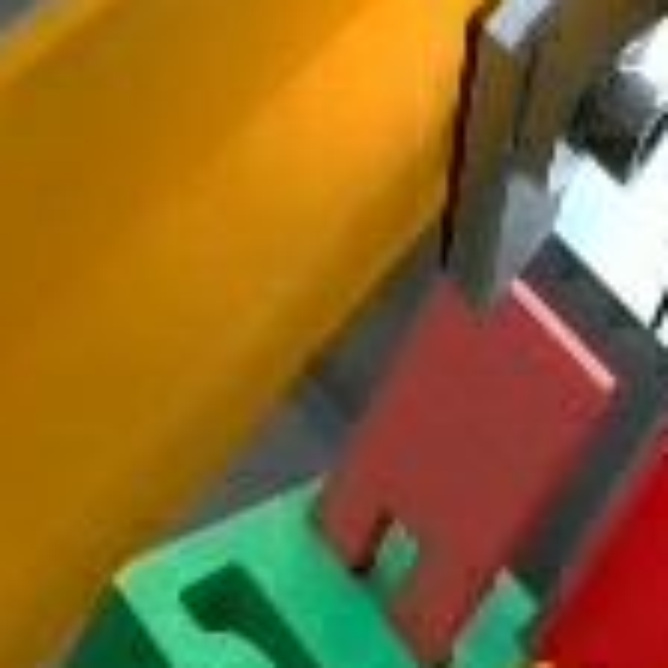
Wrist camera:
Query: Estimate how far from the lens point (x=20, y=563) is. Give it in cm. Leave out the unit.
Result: 9.4
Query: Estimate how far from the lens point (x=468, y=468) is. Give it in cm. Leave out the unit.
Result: 32.7
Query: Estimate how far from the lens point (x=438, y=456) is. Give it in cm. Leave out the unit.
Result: 33.1
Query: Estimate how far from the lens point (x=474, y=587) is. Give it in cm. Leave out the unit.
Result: 32.8
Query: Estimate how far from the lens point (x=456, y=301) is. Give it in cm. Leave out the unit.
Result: 32.8
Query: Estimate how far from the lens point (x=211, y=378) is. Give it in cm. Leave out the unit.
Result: 10.2
